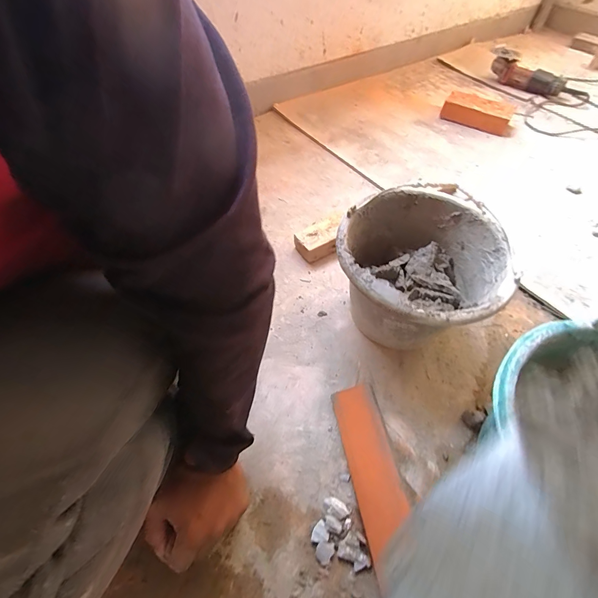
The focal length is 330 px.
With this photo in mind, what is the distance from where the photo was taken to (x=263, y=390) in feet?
1.642

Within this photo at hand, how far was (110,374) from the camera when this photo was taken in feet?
0.633

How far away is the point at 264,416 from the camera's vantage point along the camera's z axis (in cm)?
48.0

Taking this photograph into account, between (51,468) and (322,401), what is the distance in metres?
0.387

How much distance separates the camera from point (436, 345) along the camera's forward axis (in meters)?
0.549

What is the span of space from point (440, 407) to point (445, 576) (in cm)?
38.9

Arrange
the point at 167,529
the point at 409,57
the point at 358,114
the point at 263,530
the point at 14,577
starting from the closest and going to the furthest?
the point at 14,577
the point at 167,529
the point at 263,530
the point at 358,114
the point at 409,57

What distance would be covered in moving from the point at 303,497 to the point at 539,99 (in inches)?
55.58

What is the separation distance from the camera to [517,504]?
0.460 feet

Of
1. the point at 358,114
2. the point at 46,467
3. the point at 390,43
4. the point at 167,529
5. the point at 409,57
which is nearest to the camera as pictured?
the point at 46,467

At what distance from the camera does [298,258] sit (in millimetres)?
658

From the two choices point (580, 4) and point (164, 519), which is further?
point (580, 4)

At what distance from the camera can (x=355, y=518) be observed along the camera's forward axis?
15.91 inches

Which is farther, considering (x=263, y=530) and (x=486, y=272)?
(x=486, y=272)

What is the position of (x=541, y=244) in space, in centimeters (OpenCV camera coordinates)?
(51.4, -11.5, 69.1)

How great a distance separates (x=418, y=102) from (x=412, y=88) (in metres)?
0.139

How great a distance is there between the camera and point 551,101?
108.6 centimetres

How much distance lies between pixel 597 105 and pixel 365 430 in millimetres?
1348

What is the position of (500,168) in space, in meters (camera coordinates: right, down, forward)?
(0.527, -0.342, 0.855)

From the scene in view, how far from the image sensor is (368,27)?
1022mm

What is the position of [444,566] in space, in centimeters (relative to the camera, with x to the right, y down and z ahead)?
(6.4, 11.8, 14.4)

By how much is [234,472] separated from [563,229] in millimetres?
825

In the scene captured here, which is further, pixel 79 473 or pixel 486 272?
pixel 486 272
